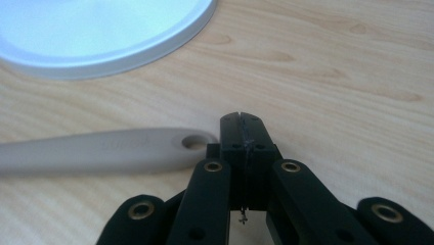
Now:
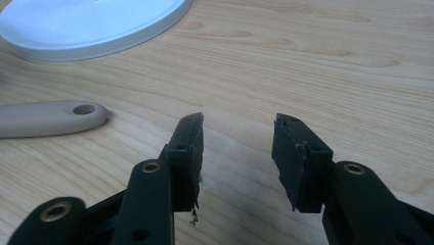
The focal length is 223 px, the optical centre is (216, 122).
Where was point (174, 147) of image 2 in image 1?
on the gripper
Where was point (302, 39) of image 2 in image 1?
[357, 71]
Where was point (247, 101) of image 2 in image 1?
hidden
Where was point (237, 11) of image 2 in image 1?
[274, 23]
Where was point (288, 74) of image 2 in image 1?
[342, 123]
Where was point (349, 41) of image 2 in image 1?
[417, 79]
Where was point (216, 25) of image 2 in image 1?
[248, 40]
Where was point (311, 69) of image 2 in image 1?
[372, 119]
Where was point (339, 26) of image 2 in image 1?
[402, 54]
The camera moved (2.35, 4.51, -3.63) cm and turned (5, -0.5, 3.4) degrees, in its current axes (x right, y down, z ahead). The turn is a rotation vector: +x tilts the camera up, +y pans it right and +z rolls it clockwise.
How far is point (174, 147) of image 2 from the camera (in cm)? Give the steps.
Match in image 1: it moves with the camera, so can't triangulate
Estimated depth ≈ 7.5 cm
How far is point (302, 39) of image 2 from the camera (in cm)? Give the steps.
Match in image 1: (357, 71)
Lens distortion: small
Without the rotation = (357, 71) rotated by (-5, 0.5, -3.4) degrees = (355, 83)
Parallax in x = 355 - 302 = 53 px
Pixels from centre = 355 - 216 = 139 px
Depth = (focal length * move right - pixels from centre * move ahead) / parallax = (223 * 2.35 - 139 * (-3.63)) / 53 = (524.05 - (-504.57)) / 53 = 1028.62 / 53 = 19.4 cm
